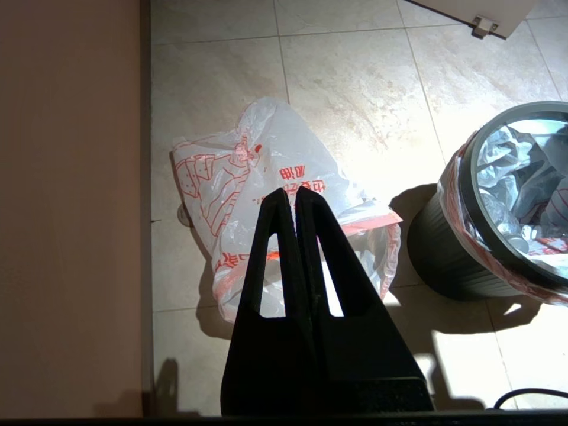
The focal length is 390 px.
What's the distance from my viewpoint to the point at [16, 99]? roughly 24.8 centimeters
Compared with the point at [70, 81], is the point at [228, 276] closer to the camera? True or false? false
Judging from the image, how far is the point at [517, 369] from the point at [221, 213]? roughly 56.2 centimeters
